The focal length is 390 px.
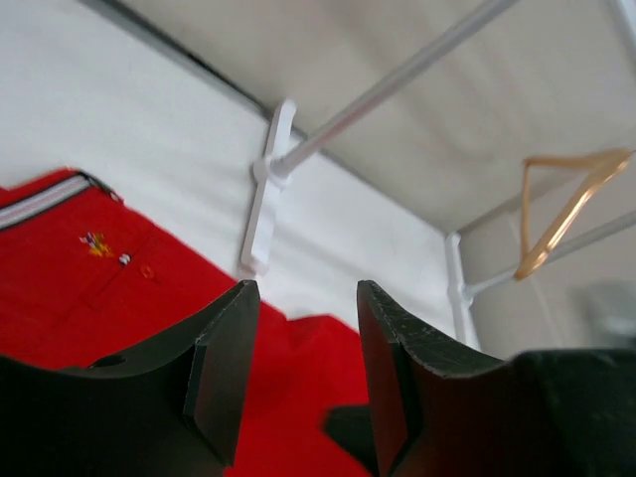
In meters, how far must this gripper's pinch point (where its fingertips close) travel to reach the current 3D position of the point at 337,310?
0.443

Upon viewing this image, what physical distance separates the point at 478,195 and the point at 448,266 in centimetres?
19.0

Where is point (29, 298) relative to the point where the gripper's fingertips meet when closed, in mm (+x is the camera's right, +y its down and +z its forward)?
(-228, 27, 159)

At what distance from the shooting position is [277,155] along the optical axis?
0.621 meters

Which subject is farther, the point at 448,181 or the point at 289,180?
the point at 448,181

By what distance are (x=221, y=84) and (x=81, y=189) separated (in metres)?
0.341

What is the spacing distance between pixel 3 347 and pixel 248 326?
0.862ft

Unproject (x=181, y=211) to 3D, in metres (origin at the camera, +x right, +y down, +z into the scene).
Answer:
(-0.168, -0.040, 0.468)

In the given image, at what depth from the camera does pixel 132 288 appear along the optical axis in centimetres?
37.7

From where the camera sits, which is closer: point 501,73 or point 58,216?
point 58,216

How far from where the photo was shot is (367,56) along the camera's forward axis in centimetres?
64.0

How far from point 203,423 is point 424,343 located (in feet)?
0.165

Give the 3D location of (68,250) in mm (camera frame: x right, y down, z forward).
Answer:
(-227, 6, 345)

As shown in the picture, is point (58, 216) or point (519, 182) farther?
point (519, 182)

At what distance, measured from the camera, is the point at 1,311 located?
0.292 metres

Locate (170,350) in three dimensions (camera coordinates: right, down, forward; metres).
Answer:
(-0.031, 0.022, 0.080)

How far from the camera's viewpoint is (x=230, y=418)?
106mm

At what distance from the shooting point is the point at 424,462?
0.067m

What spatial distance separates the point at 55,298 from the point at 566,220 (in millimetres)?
584

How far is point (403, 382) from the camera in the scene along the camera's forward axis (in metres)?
0.070

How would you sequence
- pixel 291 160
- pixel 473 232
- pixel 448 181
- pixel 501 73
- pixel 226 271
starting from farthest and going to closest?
pixel 473 232 > pixel 448 181 > pixel 501 73 > pixel 291 160 > pixel 226 271

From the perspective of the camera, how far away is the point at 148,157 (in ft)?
1.542

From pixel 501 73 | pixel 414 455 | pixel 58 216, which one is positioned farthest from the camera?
pixel 501 73

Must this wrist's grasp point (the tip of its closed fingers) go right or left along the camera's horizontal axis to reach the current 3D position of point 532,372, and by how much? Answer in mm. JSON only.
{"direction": "right", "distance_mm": 24}

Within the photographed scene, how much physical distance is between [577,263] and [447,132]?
0.399 metres

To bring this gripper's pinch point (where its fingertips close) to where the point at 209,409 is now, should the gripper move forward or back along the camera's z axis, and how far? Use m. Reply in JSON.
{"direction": "back", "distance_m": 0.063}

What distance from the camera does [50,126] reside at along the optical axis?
401mm
